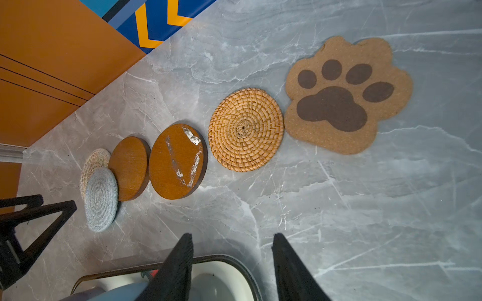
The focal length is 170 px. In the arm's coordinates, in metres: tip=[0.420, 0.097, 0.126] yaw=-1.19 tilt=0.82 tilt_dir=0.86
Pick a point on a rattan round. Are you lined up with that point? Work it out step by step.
Rattan round: at (245, 131)
Going straight down, the gripper lands at: (276, 215)
Gap right in the image ~ -0.034 m
Gap up in the image ~ 0.098 m
Image right, in the arm's axes = (cos(yaw), sin(yaw)) = (cos(-1.19), sin(-1.19)) = (0.372, -0.928)
Image up, in the arm's axes = (-sin(yaw), cos(yaw)) = (0.928, 0.372)
Move = gap right * image right + gap up * image up = -0.034 * (0.372, -0.928) + 0.098 * (0.928, 0.372) = (0.078, 0.068) m
New position = tip + move = (0.420, 0.097) + (0.078, 0.068) = (0.498, 0.165) m
Distance to move = sqrt(0.078**2 + 0.068**2) = 0.103 m
Lined up (within 0.02 m)? 0.103 >= 0.02, so no
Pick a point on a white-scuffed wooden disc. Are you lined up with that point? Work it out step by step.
White-scuffed wooden disc: at (177, 162)
Going straight down, the gripper lands at: (276, 215)
Gap right in the image ~ -0.142 m
Gap up in the image ~ 0.065 m
Image right, in the arm's axes = (cos(yaw), sin(yaw)) = (cos(-1.19), sin(-1.19)) = (0.372, -0.928)
Image up, in the arm's axes = (-sin(yaw), cos(yaw)) = (0.928, 0.372)
Move = gap right * image right + gap up * image up = -0.142 * (0.372, -0.928) + 0.065 * (0.928, 0.372) = (0.007, 0.156) m
New position = tip + move = (0.420, 0.097) + (0.007, 0.156) = (0.427, 0.253) m
Distance to move = sqrt(0.007**2 + 0.156**2) = 0.156 m
Lined up (within 0.02 m)? 0.156 >= 0.02, so no
